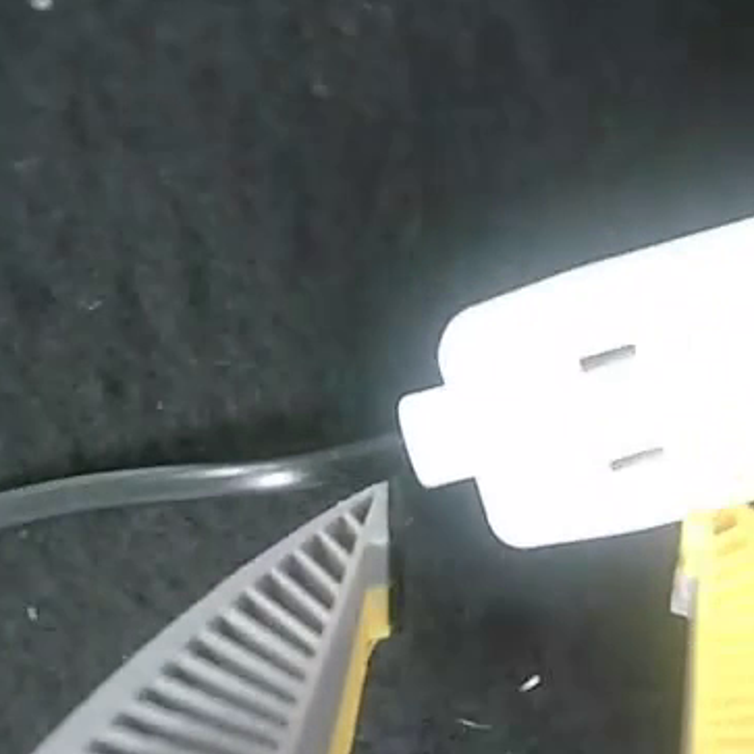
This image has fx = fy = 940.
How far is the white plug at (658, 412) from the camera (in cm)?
10.7
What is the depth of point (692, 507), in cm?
10.7
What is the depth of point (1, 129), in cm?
12.2
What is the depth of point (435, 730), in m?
0.141
